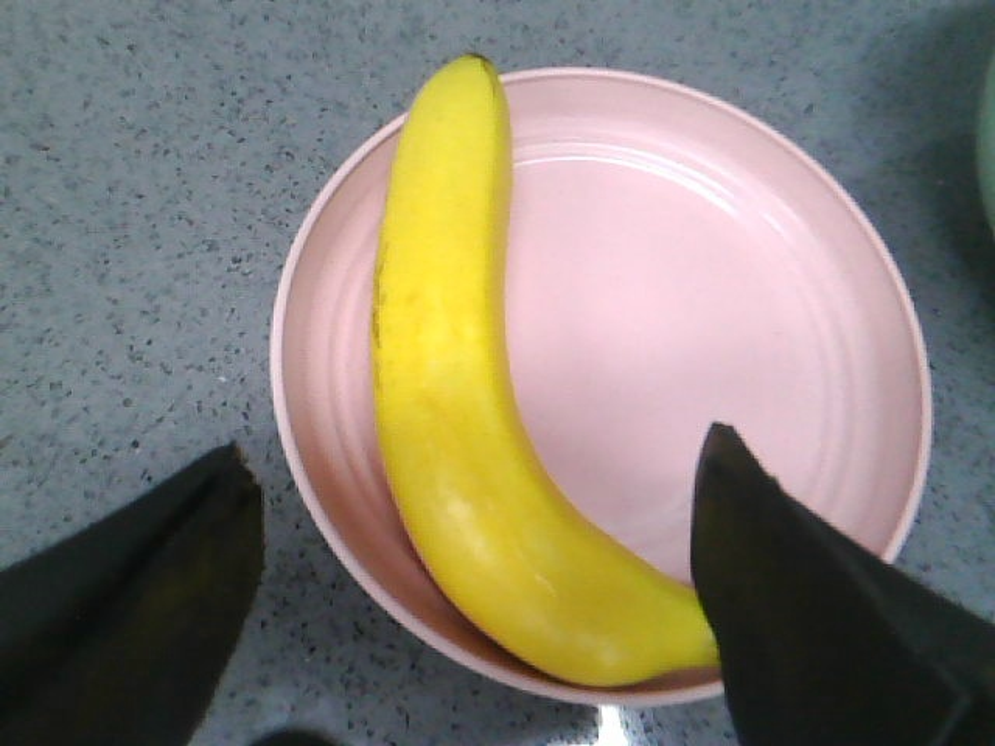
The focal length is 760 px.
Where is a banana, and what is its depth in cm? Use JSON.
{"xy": [534, 574], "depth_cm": 18.8}
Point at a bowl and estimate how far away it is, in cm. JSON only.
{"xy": [700, 280], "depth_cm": 26.2}
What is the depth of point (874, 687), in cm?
7.1
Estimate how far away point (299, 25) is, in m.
0.294
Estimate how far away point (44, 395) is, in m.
0.233
